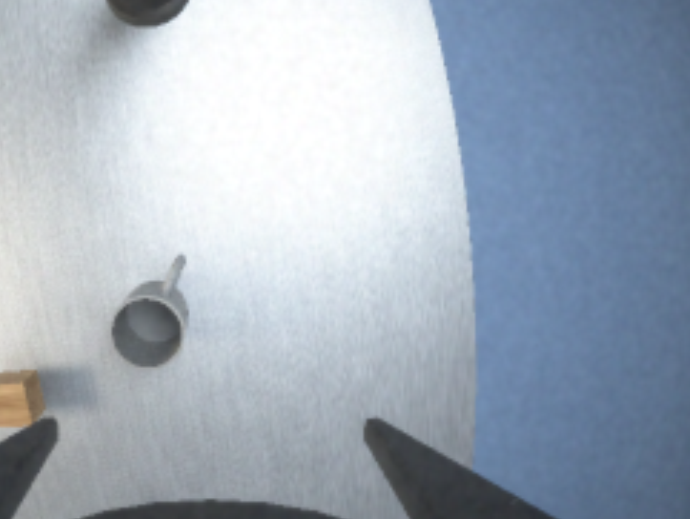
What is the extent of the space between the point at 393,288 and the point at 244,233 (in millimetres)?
170

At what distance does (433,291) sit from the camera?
1.804 feet

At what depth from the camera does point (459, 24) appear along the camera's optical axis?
1229 mm

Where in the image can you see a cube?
[15, 400]

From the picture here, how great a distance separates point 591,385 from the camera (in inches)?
58.05

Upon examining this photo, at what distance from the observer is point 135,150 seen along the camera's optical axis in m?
0.446

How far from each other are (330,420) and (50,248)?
1.155 ft

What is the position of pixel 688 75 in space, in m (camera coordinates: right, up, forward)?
(1.369, 0.670, 1.530)

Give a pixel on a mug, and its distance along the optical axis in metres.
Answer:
(150,322), 0.462 metres

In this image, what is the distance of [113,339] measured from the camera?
37.5 cm

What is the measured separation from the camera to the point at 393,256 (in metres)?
0.532

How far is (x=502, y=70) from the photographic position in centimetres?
127.5

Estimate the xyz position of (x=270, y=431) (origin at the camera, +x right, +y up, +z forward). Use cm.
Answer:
(-7.5, -18.7, 51.3)

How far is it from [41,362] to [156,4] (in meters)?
0.386

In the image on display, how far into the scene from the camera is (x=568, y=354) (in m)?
1.426
